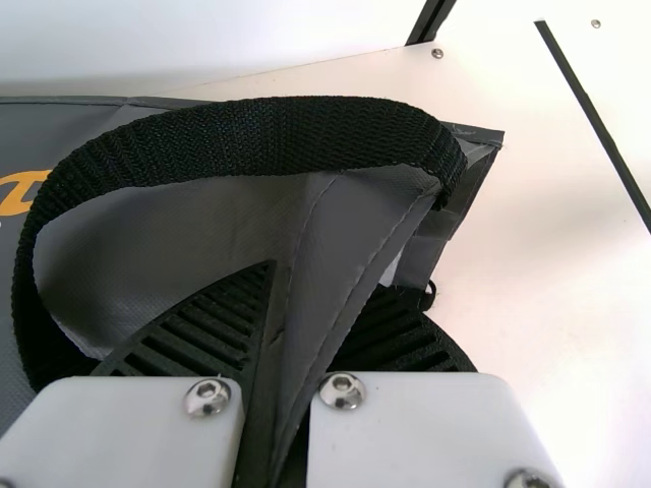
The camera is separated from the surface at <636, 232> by 456 mm.
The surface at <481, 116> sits 458 mm from the camera.
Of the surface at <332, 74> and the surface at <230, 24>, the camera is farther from the surface at <332, 74>.
